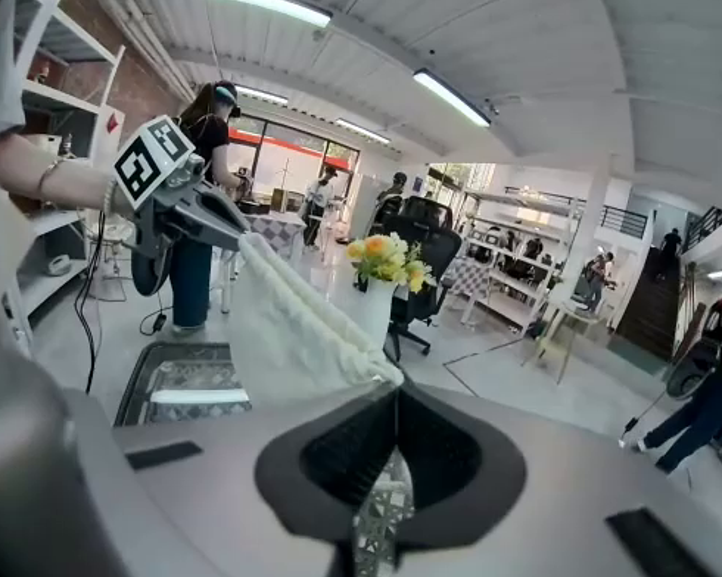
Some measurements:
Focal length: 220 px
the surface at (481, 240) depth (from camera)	3.3 meters
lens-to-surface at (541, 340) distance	1.9 meters
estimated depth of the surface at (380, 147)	4.8 meters
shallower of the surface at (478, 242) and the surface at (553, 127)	The surface at (553, 127)
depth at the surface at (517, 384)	1.6 meters
